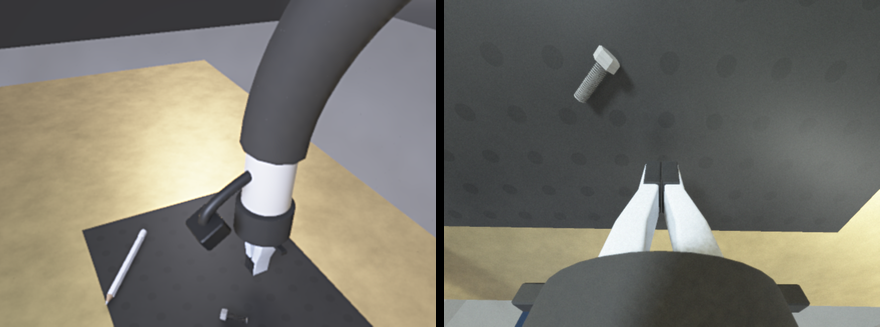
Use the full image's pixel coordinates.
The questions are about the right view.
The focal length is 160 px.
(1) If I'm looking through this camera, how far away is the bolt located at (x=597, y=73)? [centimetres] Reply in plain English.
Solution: The distance from the camera to the bolt located at (x=597, y=73) comes out to 9.7 centimeters.
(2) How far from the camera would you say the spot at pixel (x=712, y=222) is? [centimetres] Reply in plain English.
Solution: The range from the camera to the spot at pixel (x=712, y=222) is 18.2 centimeters.
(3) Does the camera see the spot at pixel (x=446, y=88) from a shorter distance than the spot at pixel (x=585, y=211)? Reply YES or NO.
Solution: YES
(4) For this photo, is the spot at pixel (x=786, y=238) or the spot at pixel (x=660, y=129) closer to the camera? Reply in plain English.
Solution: Of the two, the spot at pixel (x=786, y=238) and the spot at pixel (x=660, y=129), the one nearest the camera is the spot at pixel (x=660, y=129).
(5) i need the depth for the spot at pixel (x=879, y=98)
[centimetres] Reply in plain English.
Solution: Seen from the camera, the spot at pixel (x=879, y=98) lies at a depth of 11.5 centimeters.
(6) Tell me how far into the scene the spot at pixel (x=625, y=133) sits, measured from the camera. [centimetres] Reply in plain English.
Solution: The distance from the camera to the spot at pixel (x=625, y=133) is 12.6 centimeters.
